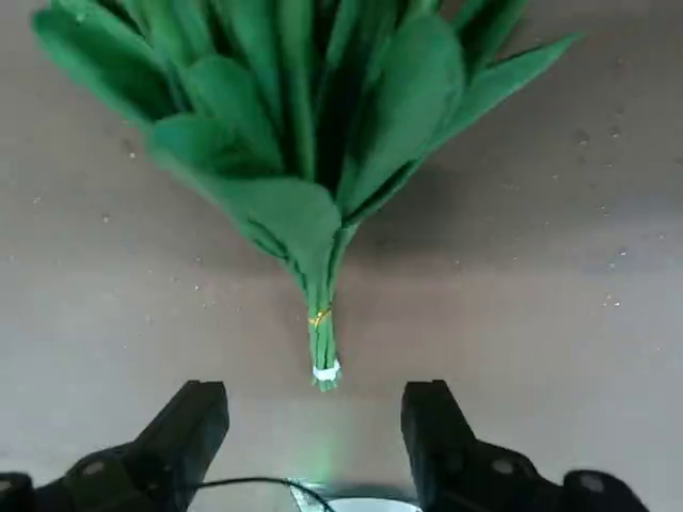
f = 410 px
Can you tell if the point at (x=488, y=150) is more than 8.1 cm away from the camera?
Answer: Yes.
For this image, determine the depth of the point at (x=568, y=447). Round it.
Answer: About 40 cm.
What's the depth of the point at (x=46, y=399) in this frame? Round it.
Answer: About 38 cm.
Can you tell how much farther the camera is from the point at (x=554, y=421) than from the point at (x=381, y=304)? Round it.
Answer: About 11 cm.
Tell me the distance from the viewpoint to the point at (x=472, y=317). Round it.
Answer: About 26 cm.
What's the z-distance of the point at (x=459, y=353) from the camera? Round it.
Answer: About 29 cm.
